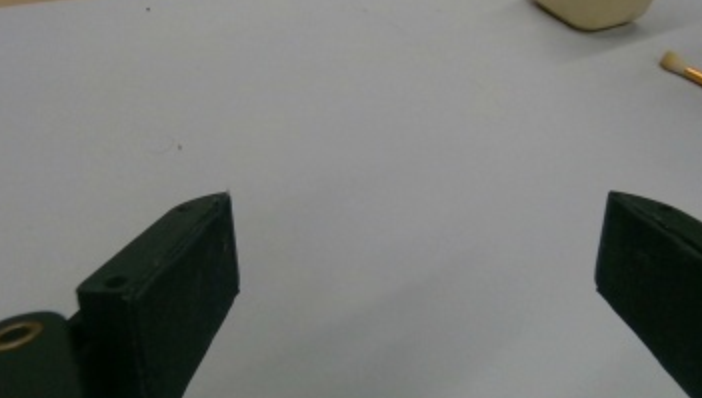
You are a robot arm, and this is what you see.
camera range to pixel 409,323 (millimeters):
171
pixel 291,81 or pixel 159,351 farther away:
pixel 291,81
est. distance the brush @ 697,75 to pixel 11,205 (millimeters):
423
depth at the brush @ 697,75 (millimeters):
295
pixel 525,243-pixel 571,133 closer to camera:
pixel 525,243
depth reading for pixel 11,205 (millimeters):
202
